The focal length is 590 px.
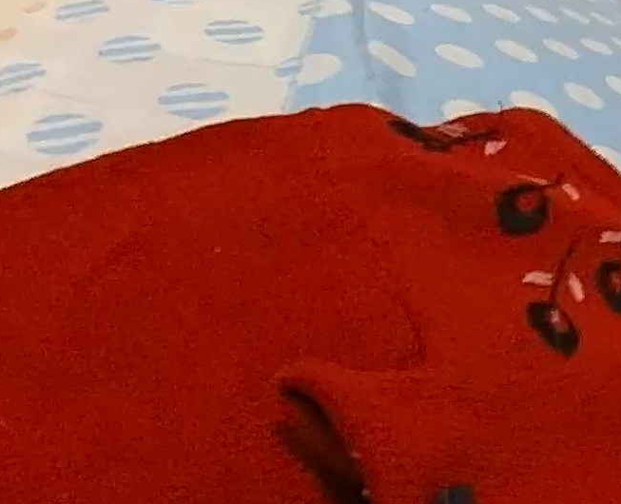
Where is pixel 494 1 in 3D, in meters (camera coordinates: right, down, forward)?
(0.128, -0.193, 0.394)

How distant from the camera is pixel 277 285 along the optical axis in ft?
0.499

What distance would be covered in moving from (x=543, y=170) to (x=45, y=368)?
18.7cm

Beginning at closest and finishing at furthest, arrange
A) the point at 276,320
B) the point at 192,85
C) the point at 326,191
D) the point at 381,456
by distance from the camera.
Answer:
the point at 381,456 → the point at 276,320 → the point at 326,191 → the point at 192,85

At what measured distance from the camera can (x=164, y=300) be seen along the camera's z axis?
144 millimetres

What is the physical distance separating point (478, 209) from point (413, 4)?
8.25 inches

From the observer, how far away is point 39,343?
128 mm

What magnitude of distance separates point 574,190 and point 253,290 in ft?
0.446

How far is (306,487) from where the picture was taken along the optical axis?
0.378 feet

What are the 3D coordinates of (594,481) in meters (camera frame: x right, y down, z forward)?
(0.068, 0.055, 0.121)

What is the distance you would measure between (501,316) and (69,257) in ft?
0.398

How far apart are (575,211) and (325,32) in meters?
0.152

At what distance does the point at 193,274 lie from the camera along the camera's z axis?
5.93 inches

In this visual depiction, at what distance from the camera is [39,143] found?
0.614ft

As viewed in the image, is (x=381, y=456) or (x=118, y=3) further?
(x=118, y=3)

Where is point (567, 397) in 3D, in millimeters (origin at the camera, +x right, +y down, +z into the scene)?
(64, 35, 132)

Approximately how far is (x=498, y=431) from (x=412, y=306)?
0.042m

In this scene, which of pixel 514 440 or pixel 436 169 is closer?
pixel 514 440

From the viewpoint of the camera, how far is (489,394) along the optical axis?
0.130 metres

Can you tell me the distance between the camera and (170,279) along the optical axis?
0.487 feet

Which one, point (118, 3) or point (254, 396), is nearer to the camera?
point (254, 396)

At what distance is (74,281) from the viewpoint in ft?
0.465

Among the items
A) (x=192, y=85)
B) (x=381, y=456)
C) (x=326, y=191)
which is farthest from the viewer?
(x=192, y=85)
